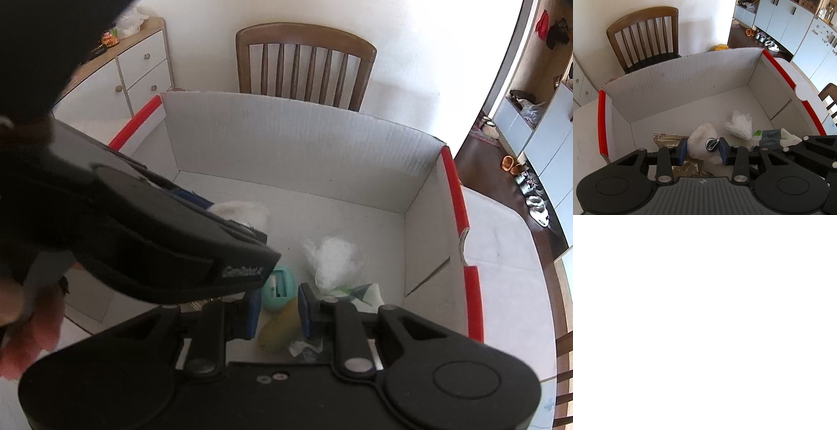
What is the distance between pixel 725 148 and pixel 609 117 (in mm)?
148

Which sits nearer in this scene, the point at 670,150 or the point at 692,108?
the point at 670,150

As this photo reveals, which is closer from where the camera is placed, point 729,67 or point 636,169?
point 636,169

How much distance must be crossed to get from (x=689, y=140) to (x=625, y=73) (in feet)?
2.81

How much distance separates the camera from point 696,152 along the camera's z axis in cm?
14.2

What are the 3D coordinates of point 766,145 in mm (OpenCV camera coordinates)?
(87, 54, 164)

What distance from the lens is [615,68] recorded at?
0.80 meters

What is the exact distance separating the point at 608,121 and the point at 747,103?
0.848ft

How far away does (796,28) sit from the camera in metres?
1.27

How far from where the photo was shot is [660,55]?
83.7 cm

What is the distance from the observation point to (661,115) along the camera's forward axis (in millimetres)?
241

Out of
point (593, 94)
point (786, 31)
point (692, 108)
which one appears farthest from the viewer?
point (786, 31)

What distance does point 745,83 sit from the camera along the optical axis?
285 mm

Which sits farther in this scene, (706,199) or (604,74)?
(604,74)

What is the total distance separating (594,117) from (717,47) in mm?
1127

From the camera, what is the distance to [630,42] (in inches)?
26.09

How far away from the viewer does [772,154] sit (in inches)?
3.19

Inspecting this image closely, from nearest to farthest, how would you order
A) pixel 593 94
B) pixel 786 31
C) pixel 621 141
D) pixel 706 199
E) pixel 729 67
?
1. pixel 706 199
2. pixel 621 141
3. pixel 729 67
4. pixel 593 94
5. pixel 786 31

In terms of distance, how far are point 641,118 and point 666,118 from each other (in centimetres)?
5.2

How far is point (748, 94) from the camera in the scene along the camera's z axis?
0.28 meters

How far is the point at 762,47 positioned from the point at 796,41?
0.62 m

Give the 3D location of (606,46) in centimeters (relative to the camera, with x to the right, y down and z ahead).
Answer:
(-67.0, -42.4, 61.7)

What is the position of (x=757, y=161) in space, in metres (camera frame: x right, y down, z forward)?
(0.042, 0.043, 0.090)
